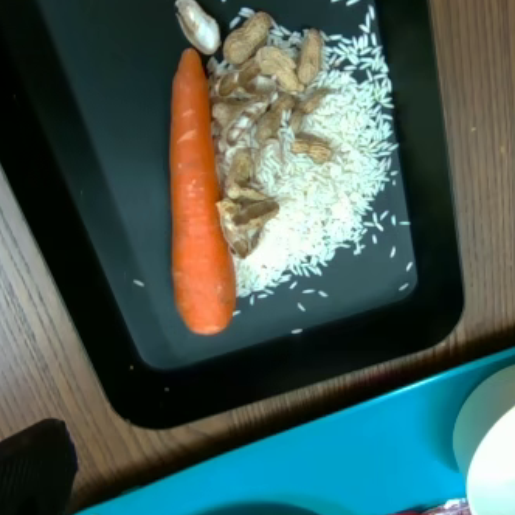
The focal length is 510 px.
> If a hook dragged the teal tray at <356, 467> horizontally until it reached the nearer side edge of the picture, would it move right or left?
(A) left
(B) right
(B) right
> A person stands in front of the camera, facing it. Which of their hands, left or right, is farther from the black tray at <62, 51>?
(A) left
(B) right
(A) left
